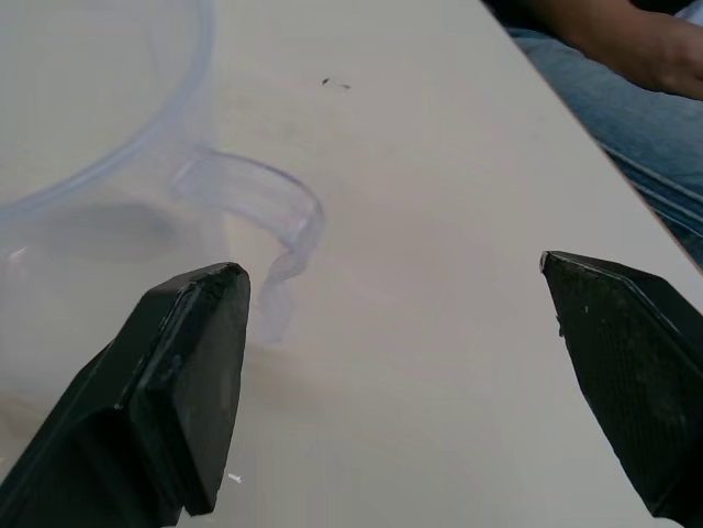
What is the depth value of the surface at (x=631, y=394)? Roughly is fine.
It's roughly 69 millimeters from the lens.
What's the range from the camera to the surface at (x=673, y=380)? Roughly is fine.
That's 60 millimeters.
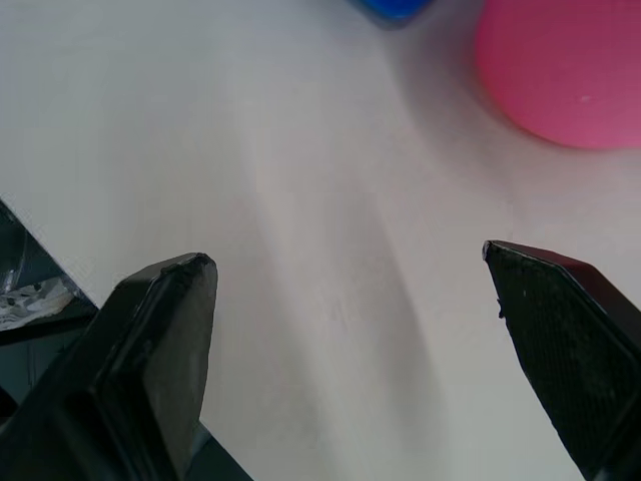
What is the depth value of the surface at (x=301, y=125)? Roughly is fine.
It's roughly 172 millimeters from the lens.
What's the range from the camera to the surface at (x=173, y=200)? Roughly is fine.
That's 162 millimeters.
